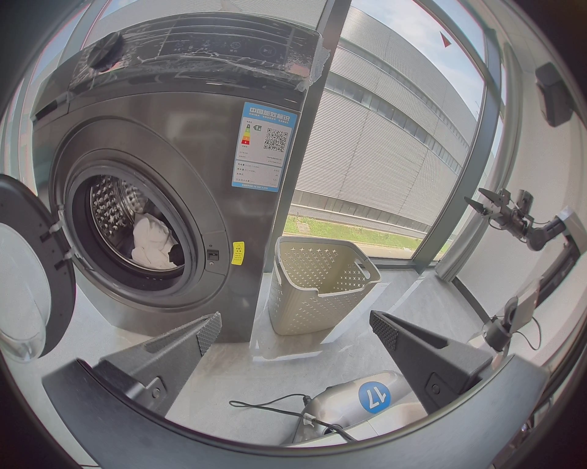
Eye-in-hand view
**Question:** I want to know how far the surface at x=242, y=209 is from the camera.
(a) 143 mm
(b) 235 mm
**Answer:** b

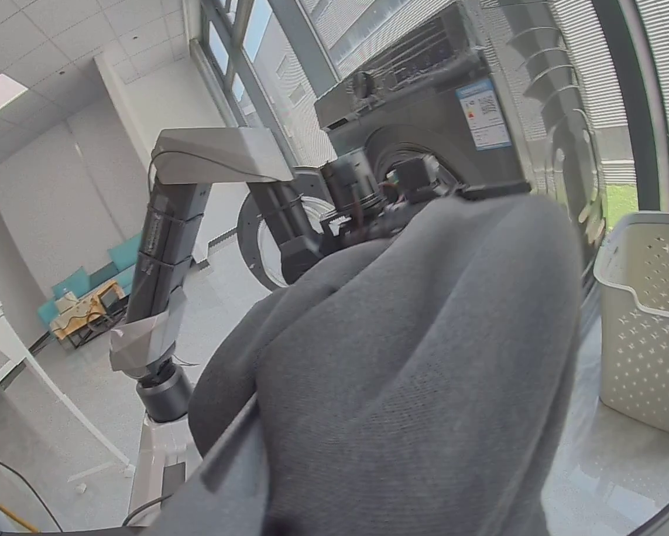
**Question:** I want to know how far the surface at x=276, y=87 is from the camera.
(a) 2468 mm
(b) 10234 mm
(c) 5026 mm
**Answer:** a

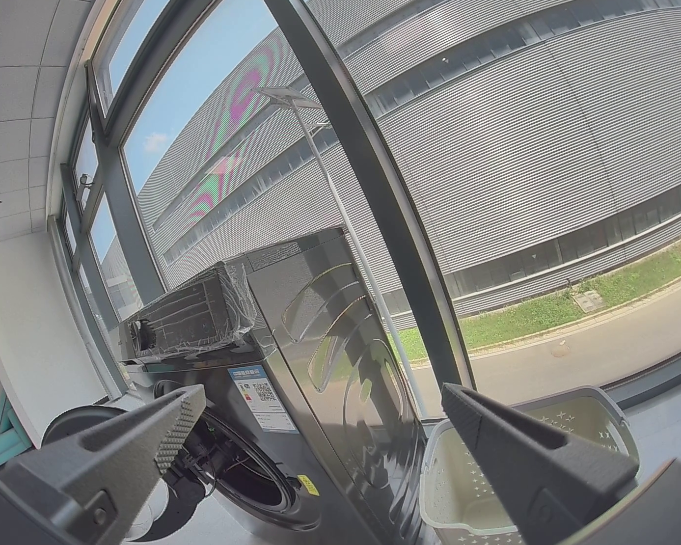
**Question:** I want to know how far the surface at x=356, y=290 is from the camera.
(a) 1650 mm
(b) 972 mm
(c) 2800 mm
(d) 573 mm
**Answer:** d

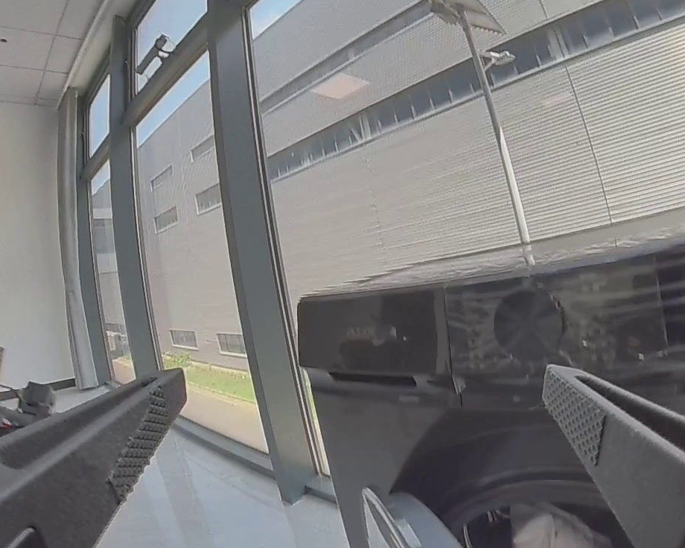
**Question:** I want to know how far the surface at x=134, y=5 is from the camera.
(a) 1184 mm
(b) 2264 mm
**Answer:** b

